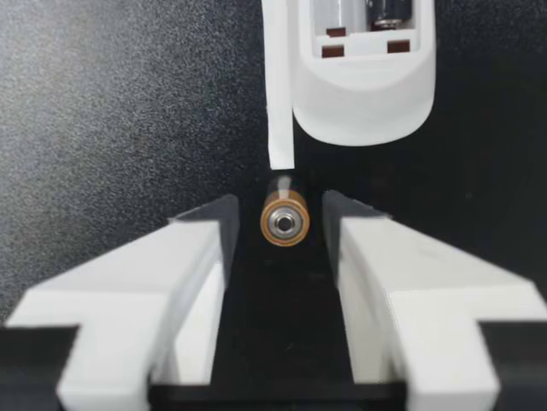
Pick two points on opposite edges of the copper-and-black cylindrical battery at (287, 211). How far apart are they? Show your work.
True size ≈ 1.3 cm
Endpoints: (262, 211), (307, 211)
Size in pixels = 307 − 262 = 45 px
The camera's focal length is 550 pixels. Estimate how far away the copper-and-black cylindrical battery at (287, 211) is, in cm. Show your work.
Depth = focal length × true size ÷ size in pixels = 550 × 1.3 ÷ 45 = 15.9 cm
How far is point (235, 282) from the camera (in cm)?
20.6
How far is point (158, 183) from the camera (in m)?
0.20
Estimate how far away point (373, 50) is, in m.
0.17
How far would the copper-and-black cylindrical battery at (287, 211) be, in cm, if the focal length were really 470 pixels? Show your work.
Depth = focal length × true size ÷ size in pixels = 470 × 1.3 ÷ 45 = 13.6 cm
